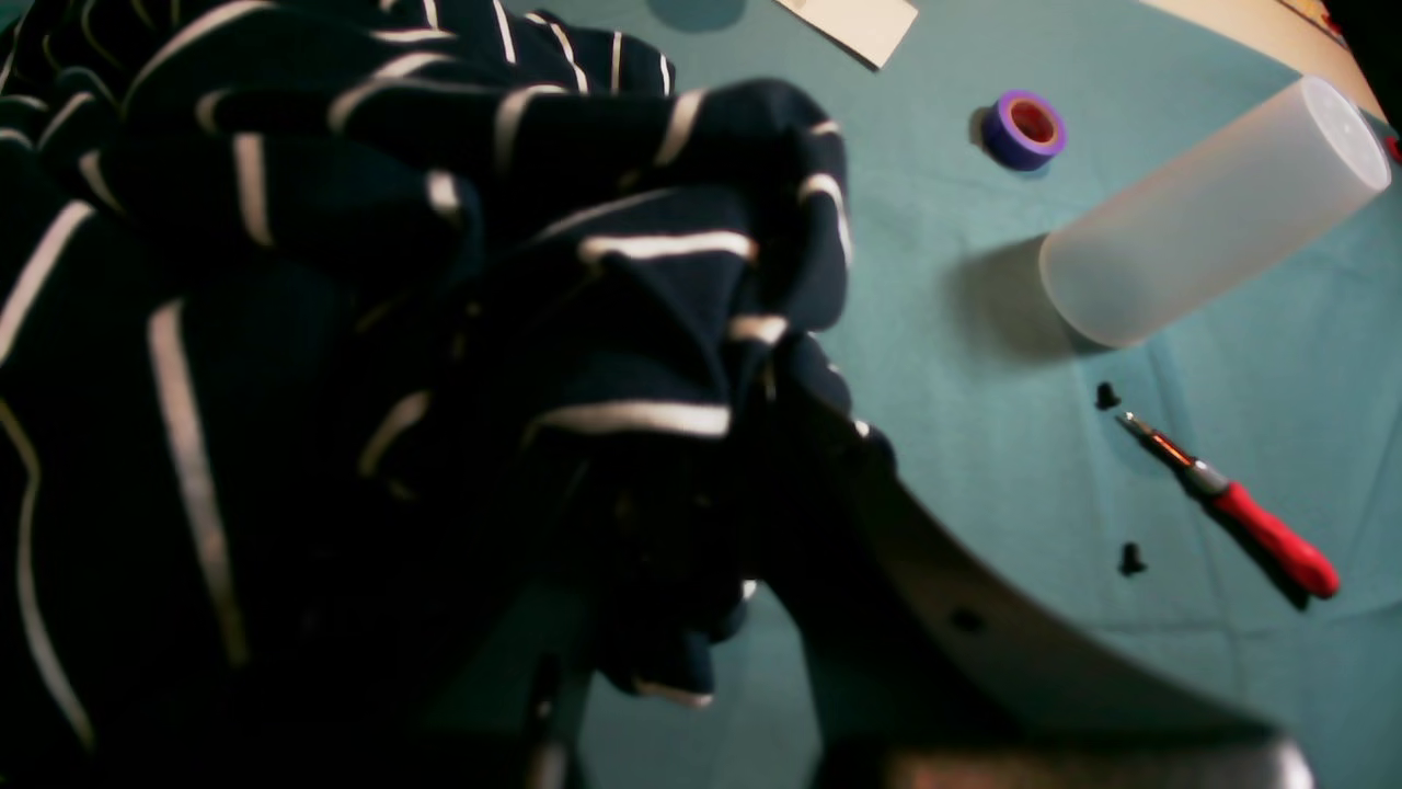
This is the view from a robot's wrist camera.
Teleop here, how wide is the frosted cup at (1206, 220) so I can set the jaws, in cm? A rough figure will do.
7
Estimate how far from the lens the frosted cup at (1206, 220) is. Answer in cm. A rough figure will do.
28
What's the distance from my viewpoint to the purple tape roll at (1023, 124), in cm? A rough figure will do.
38
